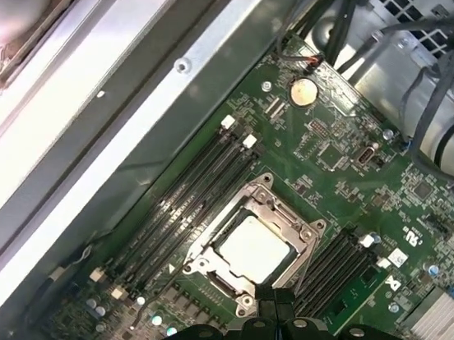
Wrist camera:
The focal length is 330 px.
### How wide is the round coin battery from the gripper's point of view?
2.0cm.

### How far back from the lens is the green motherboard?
25.6cm.

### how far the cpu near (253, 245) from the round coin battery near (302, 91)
12.3cm.

